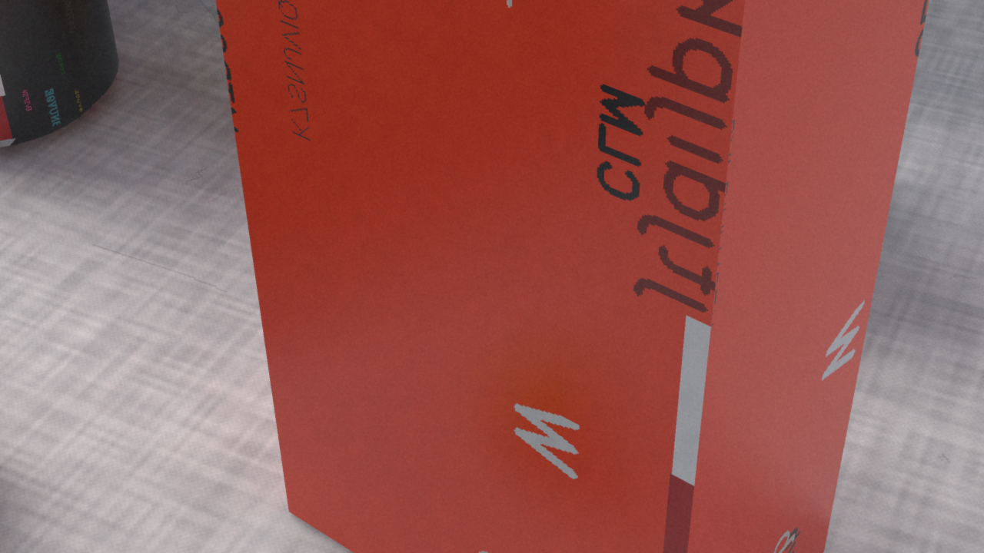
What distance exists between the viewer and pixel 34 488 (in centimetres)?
35.0

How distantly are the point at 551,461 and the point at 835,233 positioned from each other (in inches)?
2.50

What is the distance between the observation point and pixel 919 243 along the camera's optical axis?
41.8 centimetres

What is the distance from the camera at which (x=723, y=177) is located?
20.8cm

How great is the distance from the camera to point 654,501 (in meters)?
0.26

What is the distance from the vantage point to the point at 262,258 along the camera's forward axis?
294mm

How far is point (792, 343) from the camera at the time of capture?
0.26m

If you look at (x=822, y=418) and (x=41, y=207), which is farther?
(x=41, y=207)

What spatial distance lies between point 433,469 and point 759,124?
4.48 inches

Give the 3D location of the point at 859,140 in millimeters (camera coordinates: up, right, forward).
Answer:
(22, 60, 246)

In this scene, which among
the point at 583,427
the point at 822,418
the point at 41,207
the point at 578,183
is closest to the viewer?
the point at 578,183

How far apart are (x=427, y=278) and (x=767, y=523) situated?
3.26 inches

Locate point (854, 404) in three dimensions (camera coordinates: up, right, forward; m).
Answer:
(-0.031, 0.088, 0.369)

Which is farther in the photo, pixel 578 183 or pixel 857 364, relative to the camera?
pixel 857 364

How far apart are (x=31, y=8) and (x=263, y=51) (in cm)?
20.1

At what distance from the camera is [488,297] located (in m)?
0.26

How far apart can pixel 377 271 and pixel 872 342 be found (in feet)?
0.54

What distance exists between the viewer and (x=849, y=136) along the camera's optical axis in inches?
9.49

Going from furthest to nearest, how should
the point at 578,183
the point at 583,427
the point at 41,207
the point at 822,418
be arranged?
1. the point at 41,207
2. the point at 822,418
3. the point at 583,427
4. the point at 578,183

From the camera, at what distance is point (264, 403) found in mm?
372

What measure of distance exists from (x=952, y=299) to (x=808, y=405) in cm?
13.6

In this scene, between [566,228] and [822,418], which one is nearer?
[566,228]

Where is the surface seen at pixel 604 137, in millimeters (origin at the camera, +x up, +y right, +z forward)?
(20, 16, 219)
